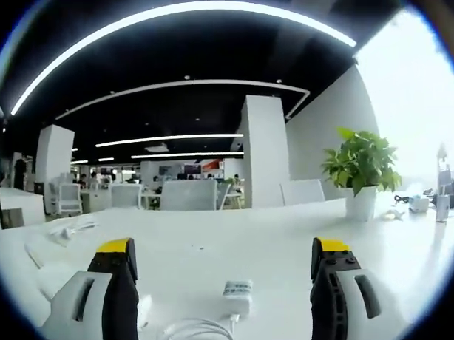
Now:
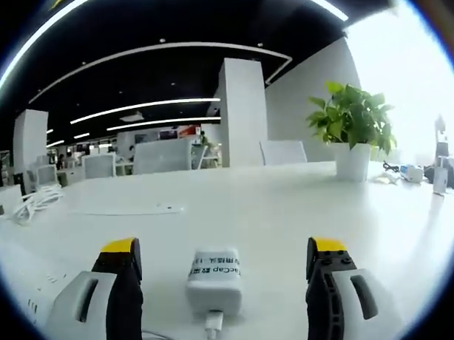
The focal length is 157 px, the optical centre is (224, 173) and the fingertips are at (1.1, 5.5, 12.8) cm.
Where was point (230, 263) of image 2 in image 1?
[245, 287]
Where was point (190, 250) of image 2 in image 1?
[219, 279]
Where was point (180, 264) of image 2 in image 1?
[211, 286]
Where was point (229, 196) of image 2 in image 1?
[250, 239]
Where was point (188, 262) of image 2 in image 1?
[221, 286]
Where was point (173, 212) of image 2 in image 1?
[202, 251]
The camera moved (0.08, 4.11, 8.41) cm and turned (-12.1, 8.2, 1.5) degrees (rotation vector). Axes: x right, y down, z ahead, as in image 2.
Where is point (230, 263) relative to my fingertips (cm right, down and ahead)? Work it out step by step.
Match in image 1: (245, 287)
Lens distortion: too large to triangulate
Depth ~ 9.6 cm
Right of the camera ~ 0.5 cm
Down from the camera ~ 6.3 cm
From the fingertips = (right, down, depth) - fingertips = (0.5, 6.3, 9.6) - (1.1, 5.5, 12.8) = (-0.6, 0.8, -3.2) cm
Between the fingers? maybe
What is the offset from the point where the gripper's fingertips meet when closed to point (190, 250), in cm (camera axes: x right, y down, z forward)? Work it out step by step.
Match in image 1: (219, 279)
Lens distortion: too large to triangulate
Depth ~ 16.7 cm
Right of the camera ~ -4.0 cm
Down from the camera ~ 9.1 cm
From the fingertips = (right, down, depth) - fingertips = (-4.0, 9.1, 16.7) - (1.1, 5.5, 12.8) = (-5.1, 3.6, 3.9) cm
Between the fingers? no
